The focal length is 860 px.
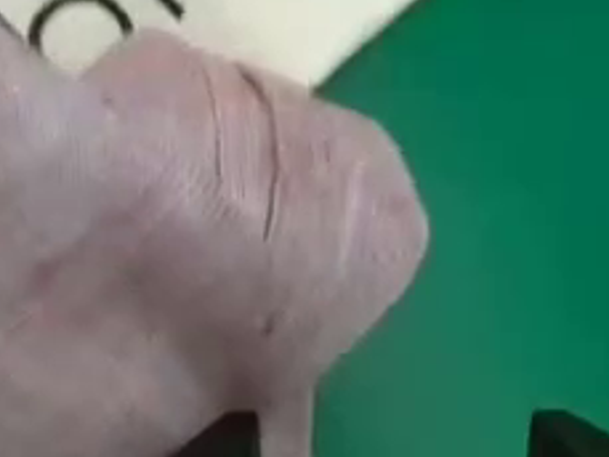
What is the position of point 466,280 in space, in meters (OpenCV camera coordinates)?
(0.034, 0.011, 0.182)

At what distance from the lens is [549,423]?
0.101 metres

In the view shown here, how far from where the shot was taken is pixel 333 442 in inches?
6.74

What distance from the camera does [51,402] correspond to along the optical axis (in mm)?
124

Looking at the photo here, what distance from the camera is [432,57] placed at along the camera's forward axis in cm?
18.5

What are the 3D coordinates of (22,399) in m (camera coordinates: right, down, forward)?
(-0.041, 0.025, 0.123)

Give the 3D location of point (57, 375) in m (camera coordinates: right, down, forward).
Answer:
(-0.036, 0.022, 0.125)

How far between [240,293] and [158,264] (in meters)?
0.013

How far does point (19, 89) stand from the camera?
0.411 ft

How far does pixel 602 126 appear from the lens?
19.4 centimetres

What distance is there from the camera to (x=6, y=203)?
0.125 metres

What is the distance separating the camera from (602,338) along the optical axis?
0.621ft

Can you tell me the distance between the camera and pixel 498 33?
19.0 centimetres

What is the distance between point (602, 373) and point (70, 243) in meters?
0.121

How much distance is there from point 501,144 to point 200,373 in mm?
90
